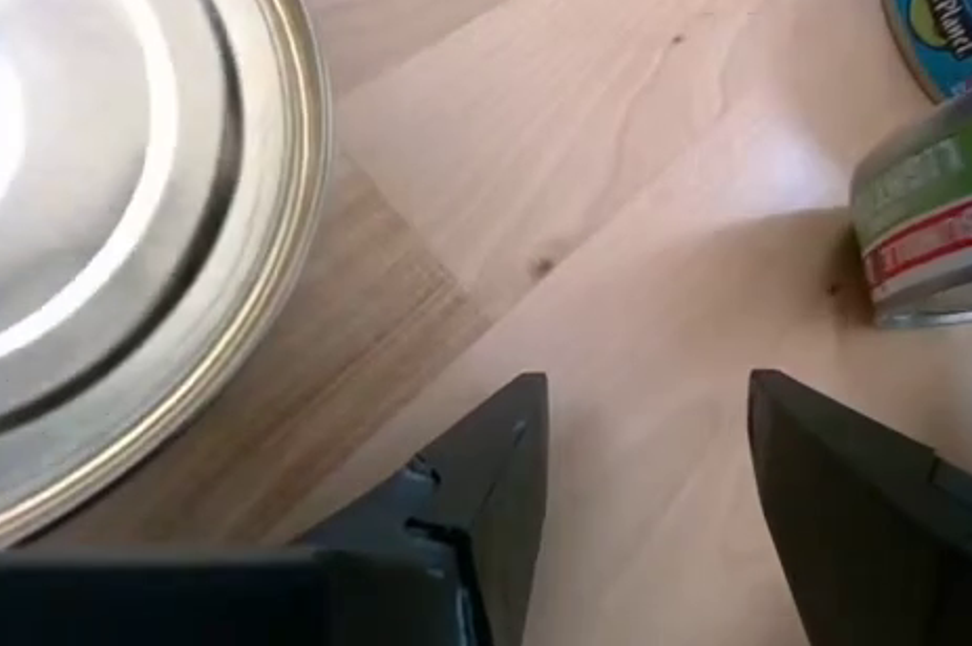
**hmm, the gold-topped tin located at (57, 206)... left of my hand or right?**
left

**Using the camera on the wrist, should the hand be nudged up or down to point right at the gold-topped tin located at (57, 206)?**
up

